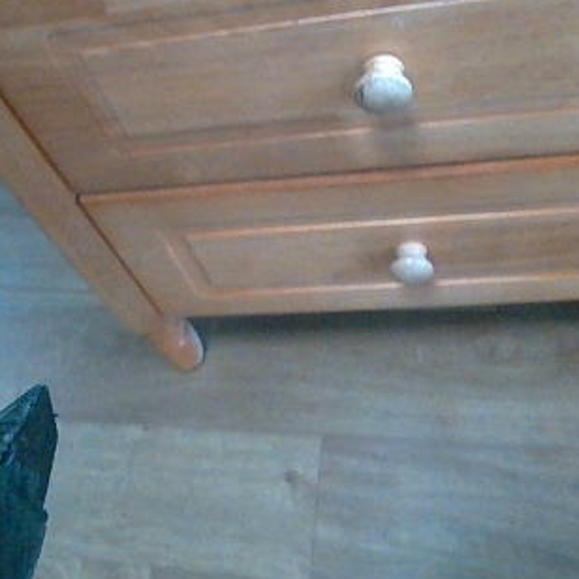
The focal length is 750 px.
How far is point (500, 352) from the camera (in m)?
0.595
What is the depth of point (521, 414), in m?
0.564
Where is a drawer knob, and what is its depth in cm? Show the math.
Location: (382, 91)
Edges: (384, 55), (384, 113)
Apparent size = 113 - 55 = 58 px
Physical size ≈ 2.5 cm
Distance = focal length · physical size / apparent size = 750 · 2.5 / 58 = 32.3 cm
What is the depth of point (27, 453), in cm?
9.0
